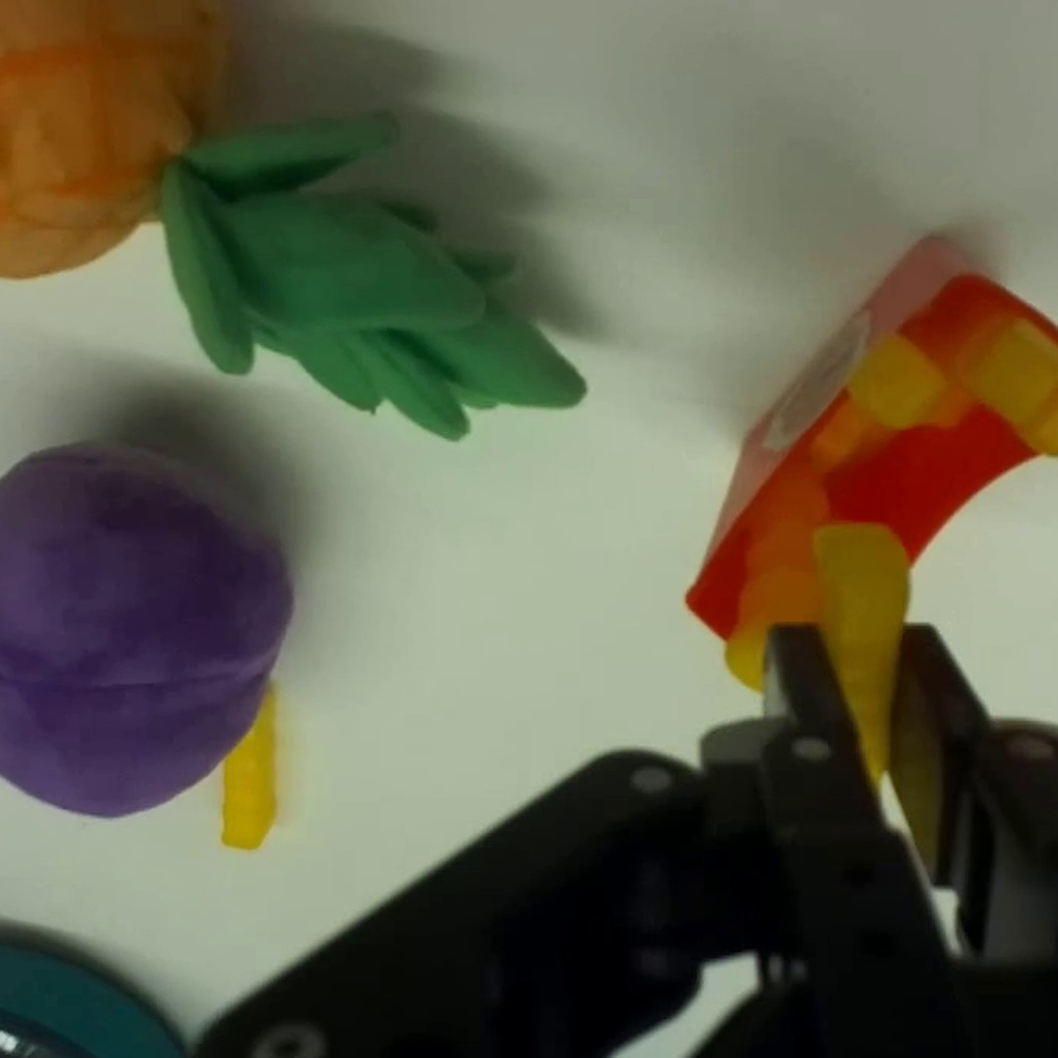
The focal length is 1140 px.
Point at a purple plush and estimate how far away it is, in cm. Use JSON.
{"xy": [120, 629], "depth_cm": 22.6}
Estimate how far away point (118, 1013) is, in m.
0.36
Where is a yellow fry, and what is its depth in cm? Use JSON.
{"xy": [863, 581], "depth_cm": 16.1}
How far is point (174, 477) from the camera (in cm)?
24.1
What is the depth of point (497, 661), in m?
0.29
